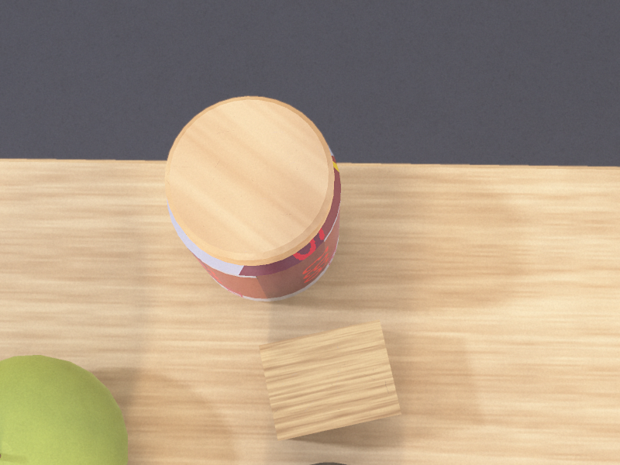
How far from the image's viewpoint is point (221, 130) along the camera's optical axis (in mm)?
317

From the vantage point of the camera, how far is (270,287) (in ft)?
1.169

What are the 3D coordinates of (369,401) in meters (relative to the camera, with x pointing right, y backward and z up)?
(0.023, -0.350, -0.065)

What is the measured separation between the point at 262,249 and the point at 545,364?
15.5cm

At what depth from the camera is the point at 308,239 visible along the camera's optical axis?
1.032ft

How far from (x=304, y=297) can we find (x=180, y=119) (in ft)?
2.269

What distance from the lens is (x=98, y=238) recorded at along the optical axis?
410 mm

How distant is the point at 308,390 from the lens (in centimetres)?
35.1

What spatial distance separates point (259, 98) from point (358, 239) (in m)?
0.108

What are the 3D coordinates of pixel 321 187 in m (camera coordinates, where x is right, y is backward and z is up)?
(0.004, -0.312, 0.015)

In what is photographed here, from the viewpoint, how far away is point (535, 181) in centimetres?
41.0

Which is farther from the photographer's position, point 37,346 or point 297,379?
point 37,346

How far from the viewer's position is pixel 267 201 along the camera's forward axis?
1.022 ft

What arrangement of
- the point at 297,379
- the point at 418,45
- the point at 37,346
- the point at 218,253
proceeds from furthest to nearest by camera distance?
the point at 418,45 → the point at 37,346 → the point at 297,379 → the point at 218,253

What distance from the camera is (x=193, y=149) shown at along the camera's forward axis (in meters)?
0.316

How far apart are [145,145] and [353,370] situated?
0.747 metres

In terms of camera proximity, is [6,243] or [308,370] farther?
[6,243]
